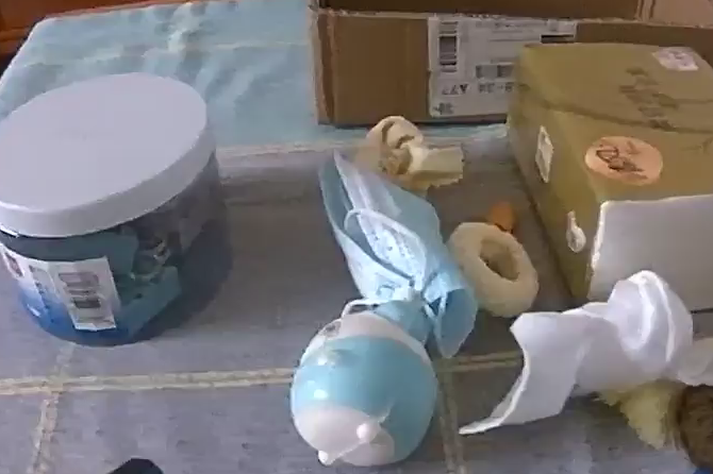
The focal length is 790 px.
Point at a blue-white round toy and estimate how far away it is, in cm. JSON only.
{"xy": [363, 393], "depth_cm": 23.3}
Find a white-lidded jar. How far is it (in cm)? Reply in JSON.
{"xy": [97, 178], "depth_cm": 26.4}
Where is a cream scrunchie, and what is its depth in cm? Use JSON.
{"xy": [504, 254], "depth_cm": 32.1}
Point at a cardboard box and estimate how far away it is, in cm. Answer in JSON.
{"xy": [423, 19], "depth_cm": 37.2}
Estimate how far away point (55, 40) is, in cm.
50.8
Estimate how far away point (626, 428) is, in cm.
27.0
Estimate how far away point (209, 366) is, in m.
0.29
